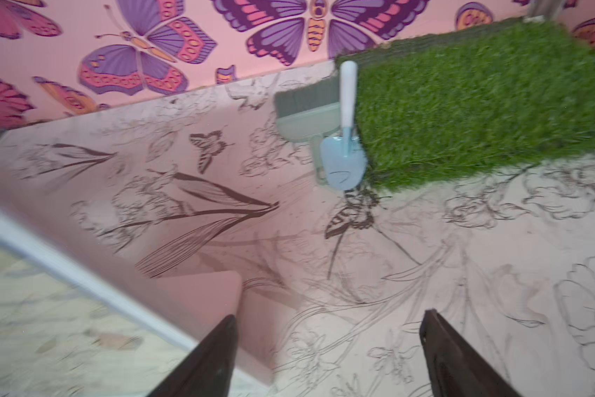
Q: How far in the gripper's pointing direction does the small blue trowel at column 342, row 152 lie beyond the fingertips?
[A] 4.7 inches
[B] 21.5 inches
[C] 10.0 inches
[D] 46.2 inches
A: C
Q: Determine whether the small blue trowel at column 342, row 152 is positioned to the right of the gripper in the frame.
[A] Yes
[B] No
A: A
